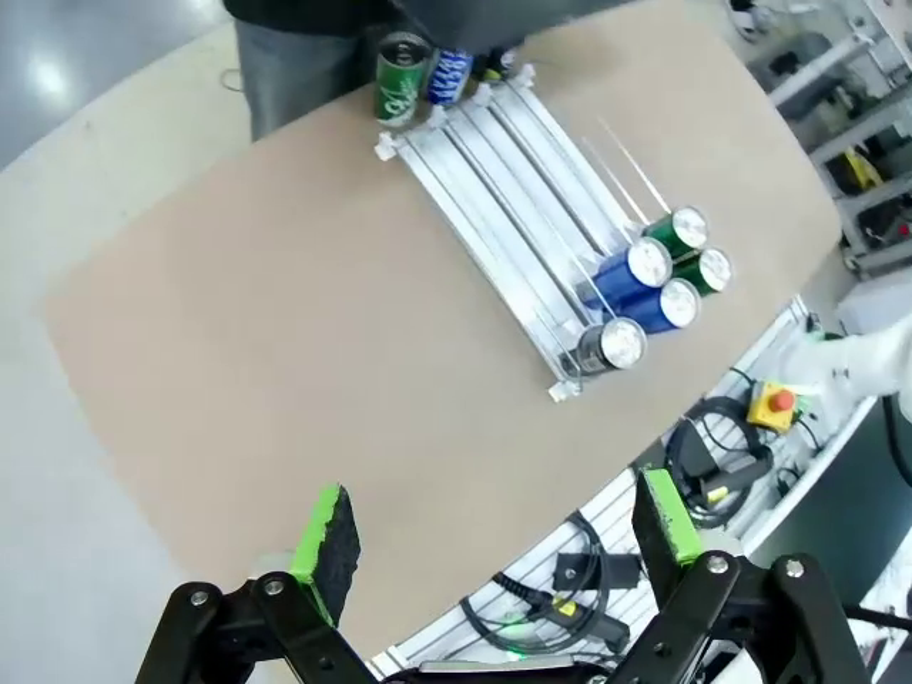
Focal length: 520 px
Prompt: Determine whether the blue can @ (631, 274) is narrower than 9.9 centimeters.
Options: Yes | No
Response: Yes

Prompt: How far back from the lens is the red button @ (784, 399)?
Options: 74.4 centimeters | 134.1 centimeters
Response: 74.4 centimeters

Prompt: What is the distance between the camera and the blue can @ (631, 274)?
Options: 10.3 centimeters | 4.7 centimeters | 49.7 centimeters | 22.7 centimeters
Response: 49.7 centimeters

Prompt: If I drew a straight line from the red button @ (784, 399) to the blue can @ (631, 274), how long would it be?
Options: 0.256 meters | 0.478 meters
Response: 0.478 meters

